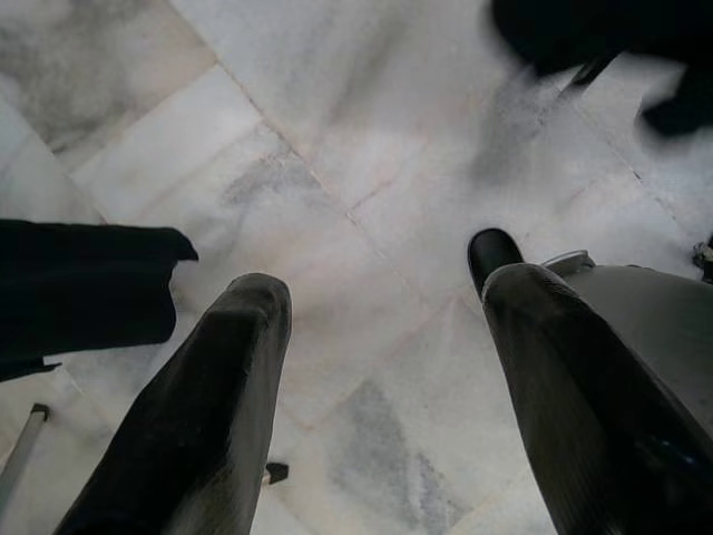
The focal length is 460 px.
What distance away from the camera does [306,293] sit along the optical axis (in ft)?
2.192

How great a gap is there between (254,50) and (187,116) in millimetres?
140

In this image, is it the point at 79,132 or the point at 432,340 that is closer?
the point at 432,340

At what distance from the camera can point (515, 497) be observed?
0.643 meters

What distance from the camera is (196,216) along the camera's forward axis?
68.9 centimetres

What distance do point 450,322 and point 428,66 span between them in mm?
354

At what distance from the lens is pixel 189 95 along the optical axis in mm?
674

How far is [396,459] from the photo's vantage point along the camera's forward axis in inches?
26.30

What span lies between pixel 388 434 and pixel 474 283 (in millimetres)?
255

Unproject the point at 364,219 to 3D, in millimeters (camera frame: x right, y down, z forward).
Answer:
(2, -70, 645)

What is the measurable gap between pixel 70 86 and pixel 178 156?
22.0cm

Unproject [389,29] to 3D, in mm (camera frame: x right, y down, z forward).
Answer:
(35, -328, 619)

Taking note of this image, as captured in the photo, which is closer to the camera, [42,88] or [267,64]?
[267,64]

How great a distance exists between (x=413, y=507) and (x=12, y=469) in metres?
0.565

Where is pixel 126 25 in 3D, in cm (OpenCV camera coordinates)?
(-36.3, -37.2, 68.4)

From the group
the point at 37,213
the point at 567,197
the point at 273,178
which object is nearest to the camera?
the point at 567,197

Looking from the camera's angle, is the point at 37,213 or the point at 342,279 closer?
the point at 342,279

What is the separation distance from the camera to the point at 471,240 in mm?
623

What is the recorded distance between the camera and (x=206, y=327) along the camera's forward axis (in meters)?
0.072

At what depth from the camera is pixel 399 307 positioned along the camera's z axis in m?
0.647

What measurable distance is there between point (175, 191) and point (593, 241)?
0.605 m

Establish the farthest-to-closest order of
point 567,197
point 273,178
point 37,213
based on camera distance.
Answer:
point 37,213 > point 273,178 > point 567,197

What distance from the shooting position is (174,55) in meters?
0.674
